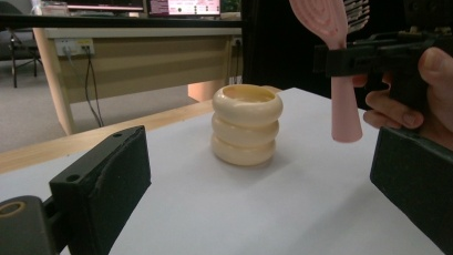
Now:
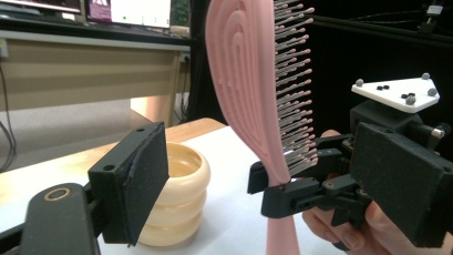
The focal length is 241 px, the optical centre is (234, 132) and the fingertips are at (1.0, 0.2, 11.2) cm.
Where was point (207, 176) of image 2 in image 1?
[280, 107]
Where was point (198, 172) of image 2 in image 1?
[272, 101]
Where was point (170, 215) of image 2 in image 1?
[249, 136]
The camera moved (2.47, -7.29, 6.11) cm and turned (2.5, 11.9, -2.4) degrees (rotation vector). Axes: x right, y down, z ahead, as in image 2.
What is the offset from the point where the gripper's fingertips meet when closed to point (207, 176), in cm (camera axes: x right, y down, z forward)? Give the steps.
Same point in image 1: (280, 107)
Lens distortion: small
Without the rotation = (280, 107) rotated by (-2.5, -11.9, 2.4) degrees = (230, 119)
Parallax in y = 119 - 176 = -57 px
Pixels from centre = 119 - 132 = -13 px
Depth = (focal length * move down - pixels from centre * move ahead) / parallax = (241 * (-7.29) - (-13) * 6.11) / (-57) = (-1756.89 - (-79.43)) / (-57) = -1677.46 / (-57) = 29.4 cm
Right of the camera = (x - centre x) * depth / focal length = (207 - 234) * 29.4 / 241 = -3.3 cm
Down from the camera = (y - centre y) * depth / focal length = (176 - 132) * 29.4 / 241 = 5.4 cm
From the fingertips = (right, down, depth) - fingertips = (-3.3, 5.4, 29.4) - (1.0, 0.2, 11.2) = (-4.3, 5.2, 18.2) cm
If I closed now, would that point be between the fingertips? no
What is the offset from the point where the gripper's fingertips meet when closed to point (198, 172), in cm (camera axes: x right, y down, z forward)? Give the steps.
Same point in image 1: (272, 101)
Lens distortion: small
Without the rotation = (272, 101) rotated by (-2.5, -11.9, 2.4) degrees = (223, 113)
Parallax in y = 113 - 172 = -59 px
Pixels from centre = 113 - 132 = -19 px
Depth = (focal length * move down - pixels from centre * move ahead) / parallax = (241 * (-7.29) - (-19) * 6.11) / (-59) = (-1756.89 - (-116.09)) / (-59) = -1640.8 / (-59) = 27.8 cm
Right of the camera = (x - centre x) * depth / focal length = (198 - 234) * 27.8 / 241 = -4.2 cm
Down from the camera = (y - centre y) * depth / focal length = (172 - 132) * 27.8 / 241 = 4.6 cm
From the fingertips = (right, down, depth) - fingertips = (-4.2, 4.6, 27.8) - (1.0, 0.2, 11.2) = (-5.2, 4.4, 16.6) cm
If I closed now, would that point be between the fingertips? no
